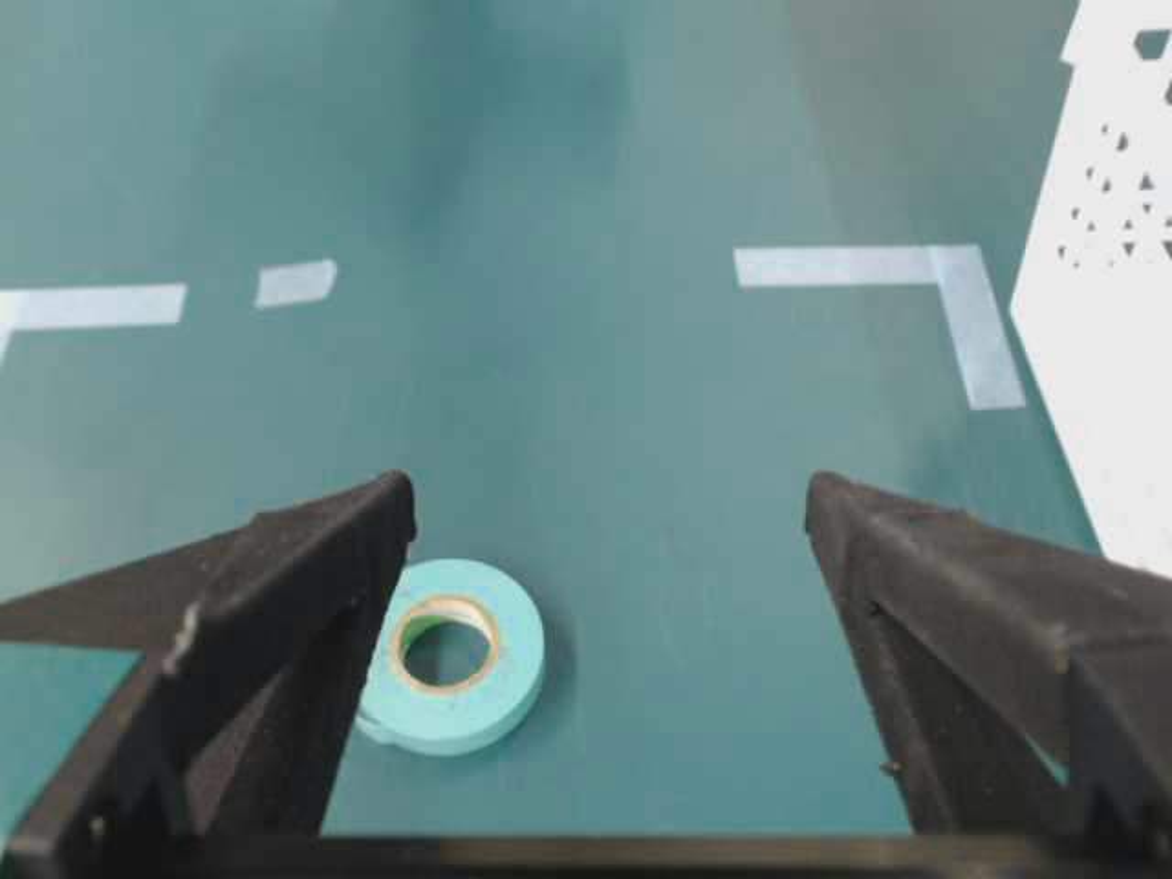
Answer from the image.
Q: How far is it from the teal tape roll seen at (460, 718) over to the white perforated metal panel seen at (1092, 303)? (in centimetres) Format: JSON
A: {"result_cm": 20.8}
